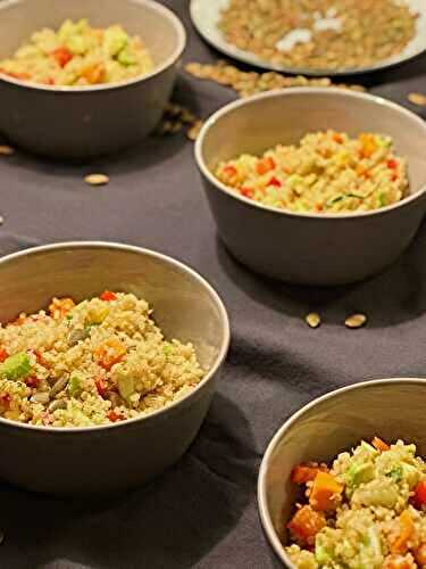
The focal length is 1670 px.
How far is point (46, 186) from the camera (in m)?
1.07
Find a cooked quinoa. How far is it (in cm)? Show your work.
Location: (322, 173)
Endpoints: (217, 175), (406, 171)
Size in pixels = sqrt((406 - 217)**2 + (175 - 171)**2) = 189 px
Physical size ~ 11.4 cm
Distance from the camera = focal length * physical size / size in pixels = 1670 * 11.4 / 189 = 100.7 cm
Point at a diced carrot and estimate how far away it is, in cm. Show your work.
Location: (403, 533)
Endpoints: (398, 552), (408, 510)
Size in pixels = sqrt((408 - 398)**2 + (552 - 510)**2) = 43 px
Physical size ~ 2.0 cm
Distance from the camera = focal length * physical size / size in pixels = 1670 * 2.0 / 43 = 77.7 cm
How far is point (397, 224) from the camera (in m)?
0.96
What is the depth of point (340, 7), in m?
1.25
